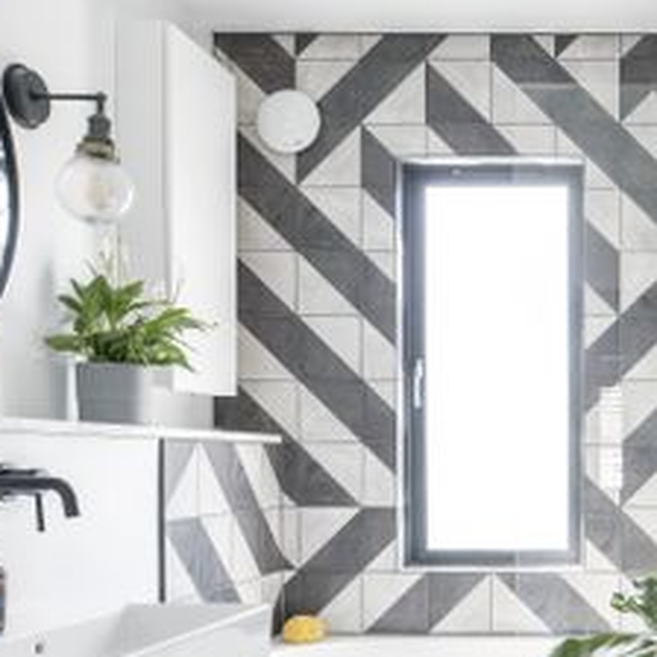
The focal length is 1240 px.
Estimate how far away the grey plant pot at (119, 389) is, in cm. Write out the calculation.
Edge pixels: (75, 393), (153, 393)
Real size: about 17.8 cm
Size in pixels = 153 - 75 = 78 px
Distance from the camera = focal length * real size / size in pixels = 1240 * 17.8 / 78 = 283.0 cm
